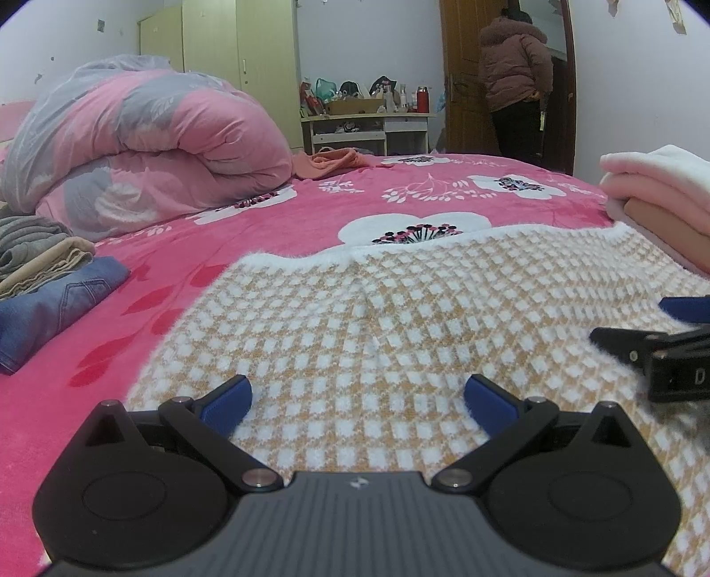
Is the spot at pixel (424, 141) less than 100in from the camera? Yes.
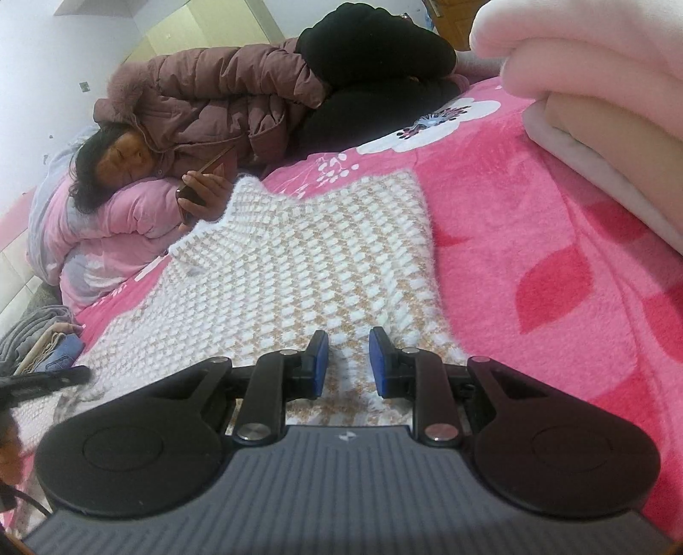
Is the spot at pixel (497, 140) less than 6in from the camera? No.
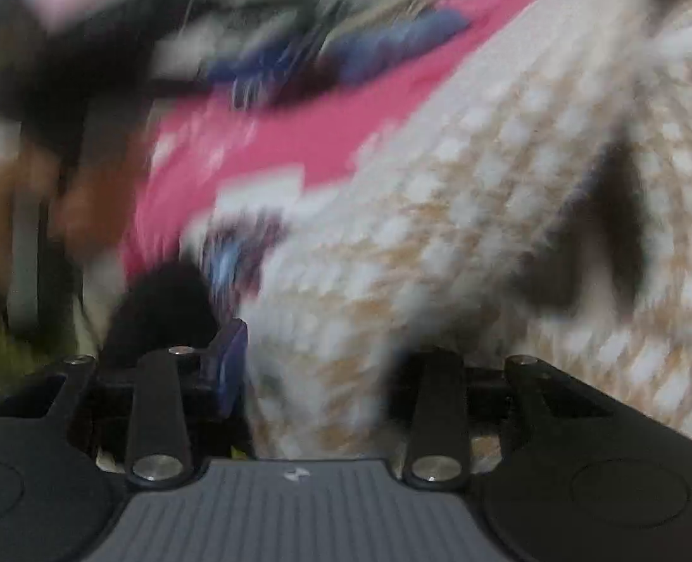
Is the spot at pixel (356, 559) less than 1in from the camera? No.
